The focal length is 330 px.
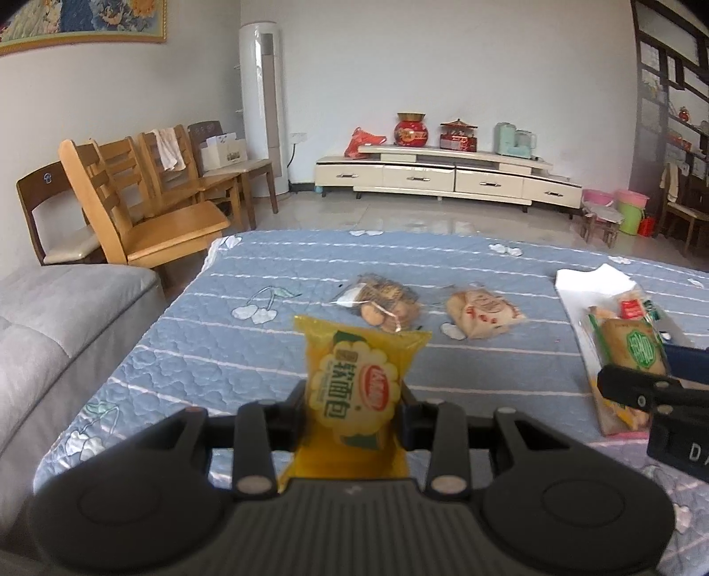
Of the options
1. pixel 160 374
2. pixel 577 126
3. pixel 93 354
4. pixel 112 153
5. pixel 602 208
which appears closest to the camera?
pixel 160 374

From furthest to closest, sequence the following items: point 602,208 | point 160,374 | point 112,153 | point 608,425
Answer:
point 602,208 → point 112,153 → point 160,374 → point 608,425

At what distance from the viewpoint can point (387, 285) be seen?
0.40 metres

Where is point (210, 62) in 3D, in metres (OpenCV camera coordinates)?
(-1.098, -1.915, 1.853)

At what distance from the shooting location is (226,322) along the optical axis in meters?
0.41

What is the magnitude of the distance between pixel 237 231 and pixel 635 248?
2.92 meters

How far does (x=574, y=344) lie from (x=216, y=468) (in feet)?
1.34

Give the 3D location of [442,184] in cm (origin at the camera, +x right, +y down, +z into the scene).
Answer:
(68.9, -97.2, 237.0)

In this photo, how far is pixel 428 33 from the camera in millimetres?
1871

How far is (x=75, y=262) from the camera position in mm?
889

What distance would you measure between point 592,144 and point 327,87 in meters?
2.31

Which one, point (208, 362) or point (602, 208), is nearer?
point (208, 362)

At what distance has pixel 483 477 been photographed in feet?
0.70

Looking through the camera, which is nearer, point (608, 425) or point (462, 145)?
point (608, 425)

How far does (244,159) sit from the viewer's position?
214.6cm

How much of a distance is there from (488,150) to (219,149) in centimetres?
204.7

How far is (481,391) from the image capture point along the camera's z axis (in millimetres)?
299

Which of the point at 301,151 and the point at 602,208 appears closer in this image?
the point at 602,208

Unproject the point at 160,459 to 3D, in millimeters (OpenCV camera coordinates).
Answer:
(-45, 35, 63)

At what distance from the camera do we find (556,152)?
7.065 feet

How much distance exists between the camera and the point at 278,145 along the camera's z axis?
8.370ft

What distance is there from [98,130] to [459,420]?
2.02m

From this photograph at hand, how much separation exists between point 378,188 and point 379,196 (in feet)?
0.56
